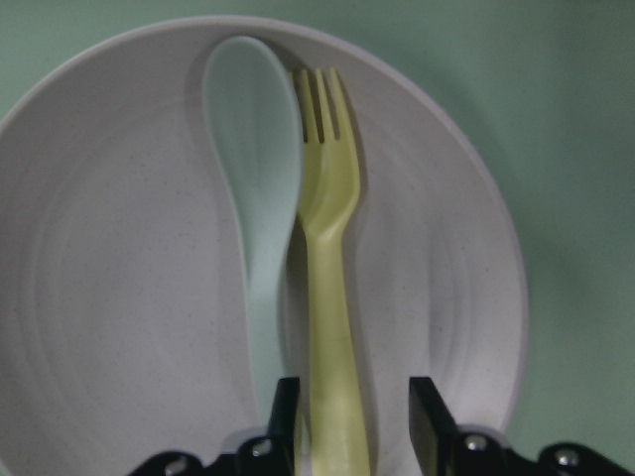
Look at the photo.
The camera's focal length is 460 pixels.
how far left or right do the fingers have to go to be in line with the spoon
The horizontal offset in the image from the tool tip to the spoon is 1.4 inches to the left.
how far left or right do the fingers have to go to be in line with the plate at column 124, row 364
The horizontal offset in the image from the tool tip to the plate is 3.5 inches to the left.
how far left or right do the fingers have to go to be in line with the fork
The horizontal offset in the image from the tool tip to the fork is 0.3 inches to the left.
